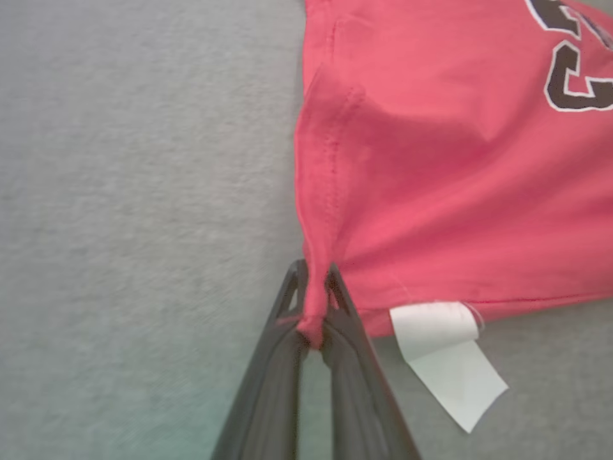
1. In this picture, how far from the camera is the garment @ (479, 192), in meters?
0.139
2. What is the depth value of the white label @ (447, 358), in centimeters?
12.7
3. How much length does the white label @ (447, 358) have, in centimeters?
5.2
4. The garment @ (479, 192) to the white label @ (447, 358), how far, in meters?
0.073
